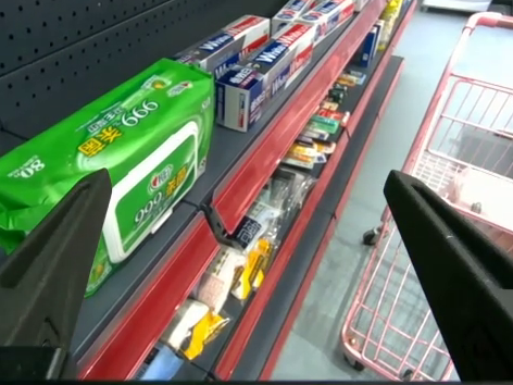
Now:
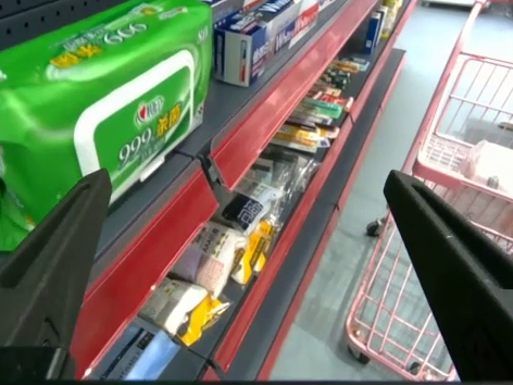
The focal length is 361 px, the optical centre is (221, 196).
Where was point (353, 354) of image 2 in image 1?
[349, 361]
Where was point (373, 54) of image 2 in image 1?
[370, 67]
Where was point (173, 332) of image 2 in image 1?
[176, 347]
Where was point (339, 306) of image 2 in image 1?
[336, 314]
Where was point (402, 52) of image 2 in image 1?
[400, 59]
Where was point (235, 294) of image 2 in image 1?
[234, 309]
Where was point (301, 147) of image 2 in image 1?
[298, 163]
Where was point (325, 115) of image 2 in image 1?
[322, 130]
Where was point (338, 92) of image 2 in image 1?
[335, 107]
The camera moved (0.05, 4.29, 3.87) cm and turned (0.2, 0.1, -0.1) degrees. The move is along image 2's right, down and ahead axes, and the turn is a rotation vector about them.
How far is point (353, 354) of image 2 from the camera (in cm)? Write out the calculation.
Same point in image 1: (349, 361)
Lens distortion: small
Without the rotation = (349, 361) rotated by (-0.2, -0.1, 0.1) degrees = (348, 363)
Parallax in y = 363 - 354 = 9 px, too small to triangulate
Estimated depth ~ 105.2 cm
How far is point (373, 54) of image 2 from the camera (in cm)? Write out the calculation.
Same point in image 1: (370, 67)
Lens distortion: small
Without the rotation = (370, 67) rotated by (-0.2, -0.1, 0.1) degrees = (369, 69)
Parallax in y = 69 - 54 = 15 px
Pixels from centre = 69 - 196 = -127 px
Depth = (focal length * move down - pixels from centre * move ahead) / parallax = (361 * 4.29 - (-127) * 3.87) / 15 = (1548.69 - (-491.49)) / 15 = 2040.18 / 15 = 136.0 cm
